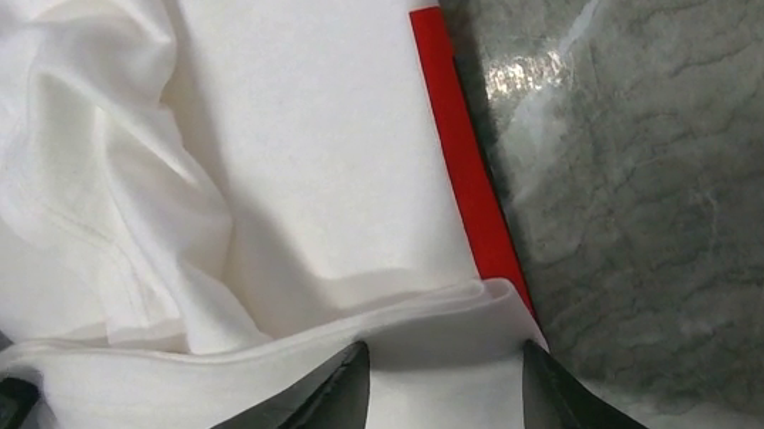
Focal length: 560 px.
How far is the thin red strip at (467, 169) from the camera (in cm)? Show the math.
Physical size: about 6.5 cm
Edge pixels: (418, 10), (502, 278)
Apparent size = sqrt((502 - 418)^2 + (278 - 10)^2) = 281 px
Distance = focal length * physical size / apparent size = 560 * 6.5 / 281 = 13.0 cm
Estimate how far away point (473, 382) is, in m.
0.16
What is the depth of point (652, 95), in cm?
11.7
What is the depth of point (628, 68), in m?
0.12
